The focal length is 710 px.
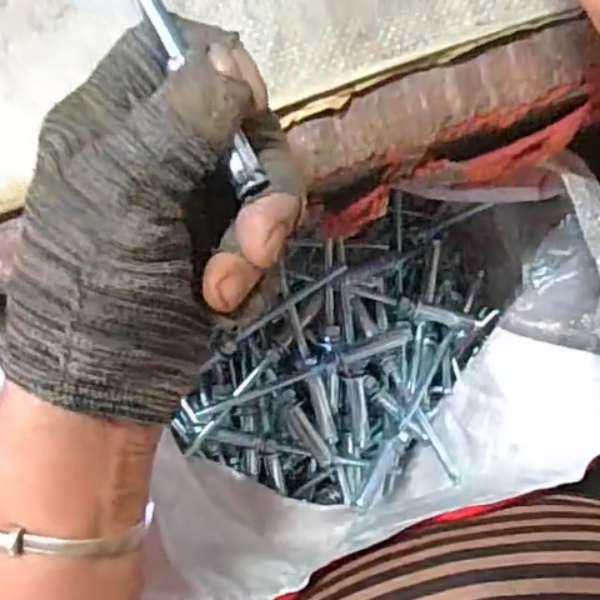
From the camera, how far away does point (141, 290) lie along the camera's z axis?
21.7cm

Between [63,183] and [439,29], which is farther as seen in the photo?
[439,29]

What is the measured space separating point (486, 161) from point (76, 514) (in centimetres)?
23.4

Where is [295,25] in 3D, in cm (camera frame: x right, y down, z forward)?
(-0.1, -11.3, 31.6)

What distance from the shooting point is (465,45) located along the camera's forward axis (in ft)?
1.04

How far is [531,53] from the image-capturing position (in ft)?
1.06

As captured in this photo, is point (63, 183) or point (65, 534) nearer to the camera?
point (63, 183)

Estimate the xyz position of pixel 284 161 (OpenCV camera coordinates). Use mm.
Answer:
(-5, -45, 247)

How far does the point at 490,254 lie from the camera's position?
0.53m

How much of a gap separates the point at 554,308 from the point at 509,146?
126 millimetres

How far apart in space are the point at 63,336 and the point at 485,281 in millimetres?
381

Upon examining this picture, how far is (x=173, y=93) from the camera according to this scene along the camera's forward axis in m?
0.22

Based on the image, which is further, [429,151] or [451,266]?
[451,266]

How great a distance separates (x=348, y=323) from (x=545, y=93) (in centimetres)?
18.9

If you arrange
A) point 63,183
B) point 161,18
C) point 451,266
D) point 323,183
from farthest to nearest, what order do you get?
point 451,266, point 323,183, point 161,18, point 63,183

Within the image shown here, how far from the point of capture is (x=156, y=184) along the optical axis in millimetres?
214

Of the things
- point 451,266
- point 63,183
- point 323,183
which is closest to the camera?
point 63,183

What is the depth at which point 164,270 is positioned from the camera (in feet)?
0.73

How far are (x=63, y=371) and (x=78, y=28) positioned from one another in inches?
6.58

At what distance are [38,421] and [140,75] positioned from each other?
0.11 meters

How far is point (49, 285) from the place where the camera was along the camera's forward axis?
212 mm

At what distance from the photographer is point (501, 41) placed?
31.7 centimetres

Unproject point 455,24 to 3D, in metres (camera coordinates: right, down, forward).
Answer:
(0.067, -0.115, 0.320)
